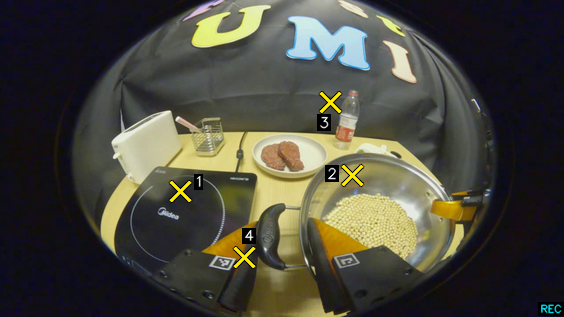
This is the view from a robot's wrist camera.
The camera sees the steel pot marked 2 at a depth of 22.3 cm.
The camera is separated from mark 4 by 7.1 cm.
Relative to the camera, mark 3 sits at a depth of 50.4 cm.
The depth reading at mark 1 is 20.8 cm.
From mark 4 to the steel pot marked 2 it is 21.7 cm.
